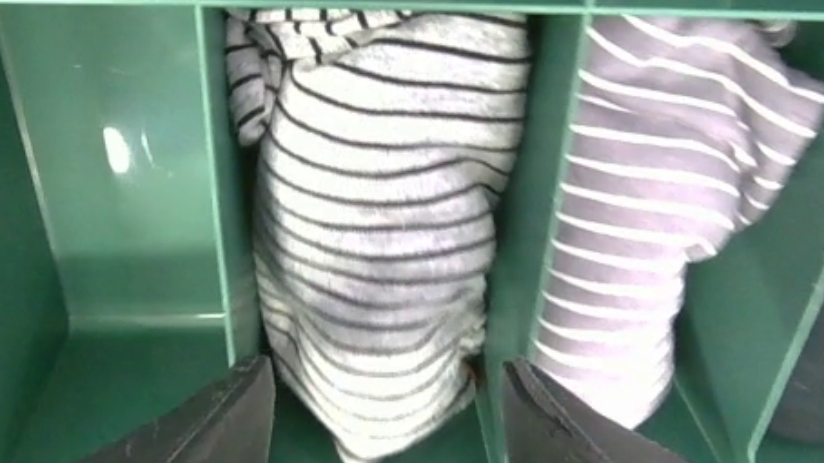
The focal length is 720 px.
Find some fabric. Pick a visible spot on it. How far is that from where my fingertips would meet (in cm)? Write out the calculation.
Where the fingertips would meet: at (381, 367), depth ≈ 14.9 cm
Fabric: at (383, 115), depth ≈ 13.0 cm
Ahead = object depth − fingertip depth = 13.0 − 14.9 = -1.9 cm
Right of the fingertips ≈ 0.1 cm
Down from the fingertips ≈ -4.8 cm
Total distance = √(ahead² + right² + down²) = √((-1.9)² + 0.1² + (-4.8)²) = 5.2 cm
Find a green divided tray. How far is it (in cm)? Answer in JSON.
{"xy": [24, 269], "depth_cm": 18.0}
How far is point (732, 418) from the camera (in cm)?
17.6
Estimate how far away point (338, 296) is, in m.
0.149
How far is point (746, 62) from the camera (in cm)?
13.9
